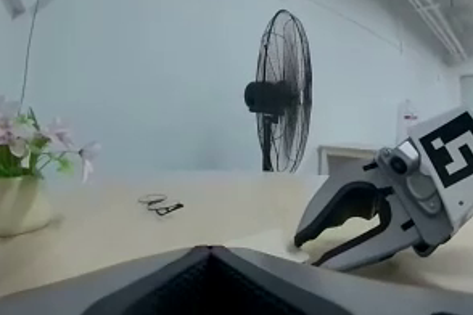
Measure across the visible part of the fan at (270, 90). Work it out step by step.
Real span ≈ 29.1 cm
Opposite edges: (245, 90), (311, 90)
Span in pixels = 311 - 245 = 66 px
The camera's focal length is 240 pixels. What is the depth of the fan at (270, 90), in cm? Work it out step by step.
Distance from the camera = focal length · real span / span in pixels = 240 · 29.1 / 66 = 105.8 cm
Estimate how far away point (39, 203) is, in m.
0.28
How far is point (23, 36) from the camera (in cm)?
107.4
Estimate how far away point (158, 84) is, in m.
1.43
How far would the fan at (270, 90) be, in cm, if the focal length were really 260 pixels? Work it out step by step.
Distance from the camera = focal length · real span / span in pixels = 260 · 29.1 / 66 = 114.6 cm
